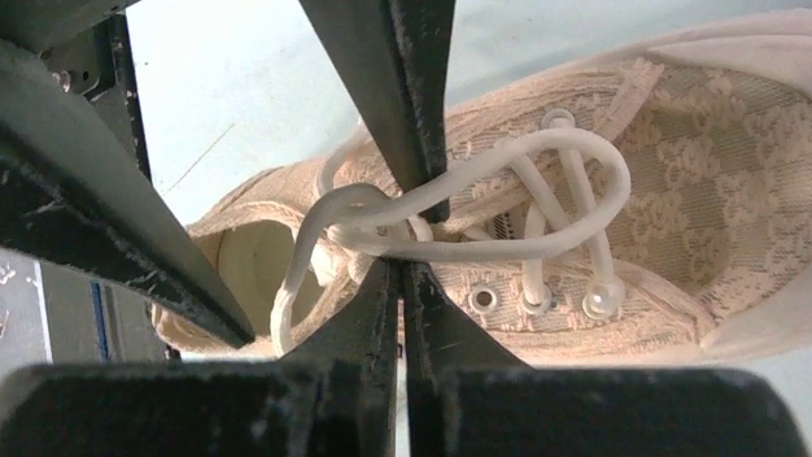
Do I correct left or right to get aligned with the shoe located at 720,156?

right

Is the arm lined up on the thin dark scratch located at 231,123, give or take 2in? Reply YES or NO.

NO

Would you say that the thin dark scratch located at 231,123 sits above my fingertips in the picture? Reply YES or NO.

YES

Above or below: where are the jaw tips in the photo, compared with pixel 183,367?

above

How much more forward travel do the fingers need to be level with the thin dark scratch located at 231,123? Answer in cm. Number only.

13.5

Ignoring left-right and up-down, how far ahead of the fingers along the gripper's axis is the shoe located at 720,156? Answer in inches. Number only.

0.8

